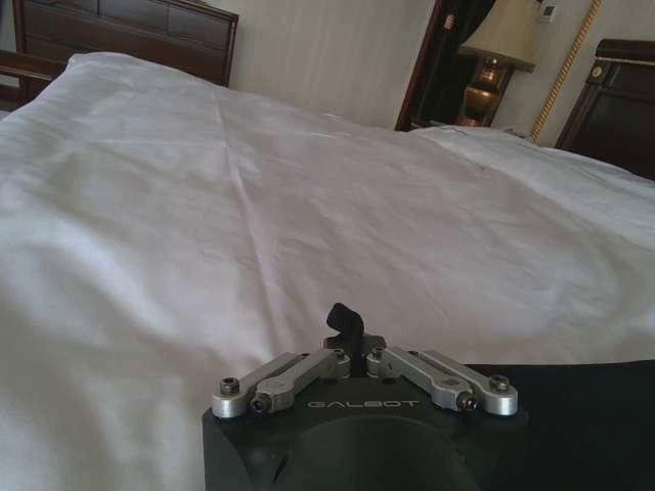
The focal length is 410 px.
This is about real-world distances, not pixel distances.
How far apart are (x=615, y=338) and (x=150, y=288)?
459mm

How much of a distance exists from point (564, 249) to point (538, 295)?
0.764 feet

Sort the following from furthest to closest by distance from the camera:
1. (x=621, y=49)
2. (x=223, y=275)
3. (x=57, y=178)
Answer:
(x=621, y=49)
(x=57, y=178)
(x=223, y=275)

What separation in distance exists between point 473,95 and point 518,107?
301mm

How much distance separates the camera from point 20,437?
163mm

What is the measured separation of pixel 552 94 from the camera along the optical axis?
218.0cm

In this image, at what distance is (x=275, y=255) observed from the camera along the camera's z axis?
13.68 inches

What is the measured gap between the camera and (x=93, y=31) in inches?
89.75

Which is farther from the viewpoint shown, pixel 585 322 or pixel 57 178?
pixel 585 322

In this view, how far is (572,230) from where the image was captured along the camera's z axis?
2.573ft

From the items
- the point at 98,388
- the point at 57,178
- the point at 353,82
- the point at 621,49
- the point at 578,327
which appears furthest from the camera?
the point at 353,82

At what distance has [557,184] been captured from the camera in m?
1.05

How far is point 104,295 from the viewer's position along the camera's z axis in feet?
0.86

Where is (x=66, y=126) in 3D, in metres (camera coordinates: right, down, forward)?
(-0.374, -0.177, 0.568)

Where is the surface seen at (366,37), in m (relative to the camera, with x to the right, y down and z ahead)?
(0.300, -1.728, 3.247)

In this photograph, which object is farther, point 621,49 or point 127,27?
point 127,27

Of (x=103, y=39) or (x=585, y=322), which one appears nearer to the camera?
(x=585, y=322)

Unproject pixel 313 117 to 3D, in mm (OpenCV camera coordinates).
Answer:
(-47, -391, 1178)

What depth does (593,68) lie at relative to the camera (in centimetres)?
192.0

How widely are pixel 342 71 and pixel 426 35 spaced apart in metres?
0.76

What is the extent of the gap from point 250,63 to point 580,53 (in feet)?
7.19

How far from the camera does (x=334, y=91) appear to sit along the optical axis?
11.078 ft

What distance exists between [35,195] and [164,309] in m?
0.19
